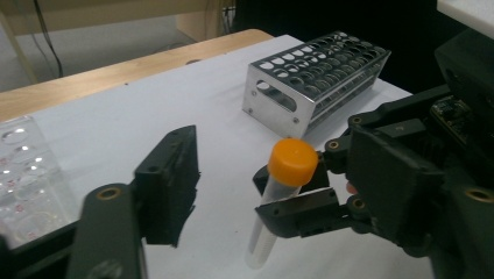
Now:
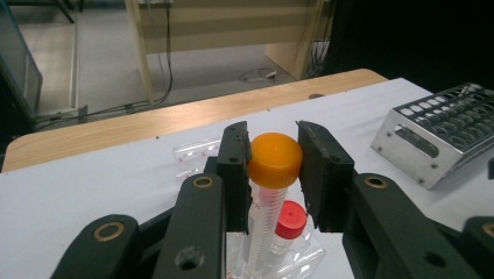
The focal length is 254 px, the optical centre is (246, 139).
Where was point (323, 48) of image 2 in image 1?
[231, 15]
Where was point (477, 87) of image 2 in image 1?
[342, 35]
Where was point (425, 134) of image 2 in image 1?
[283, 87]
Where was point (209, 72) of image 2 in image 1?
[113, 53]
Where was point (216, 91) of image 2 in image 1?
hidden
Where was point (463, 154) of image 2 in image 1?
[315, 103]
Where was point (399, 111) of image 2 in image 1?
[257, 65]
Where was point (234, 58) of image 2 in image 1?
[142, 35]
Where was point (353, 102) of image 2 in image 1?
[231, 64]
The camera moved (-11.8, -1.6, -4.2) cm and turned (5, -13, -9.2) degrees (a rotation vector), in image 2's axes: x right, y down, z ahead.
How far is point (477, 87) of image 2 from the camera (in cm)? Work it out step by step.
Match in image 1: (342, 35)
Lens distortion: small
Corrected for the turn = (342, 35) rotated by (-5, 13, 9.2) degrees = (427, 71)
Shift in x = 427 − 477 = -50 px
Pixels from centre = 427 − 246 = 181 px
Depth = (focal length × move right − pixels from centre × move ahead) ÷ shift = (254 × (-11.8) − 181 × (-4.2)) ÷ (-50) = (-2997.2 − (-760.2)) ÷ (-50) = -2237 ÷ (-50) = 44.7 cm
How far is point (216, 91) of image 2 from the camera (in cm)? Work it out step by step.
Match in image 1: hidden, so can't triangulate
Depth by eye ≈ 181.8 cm
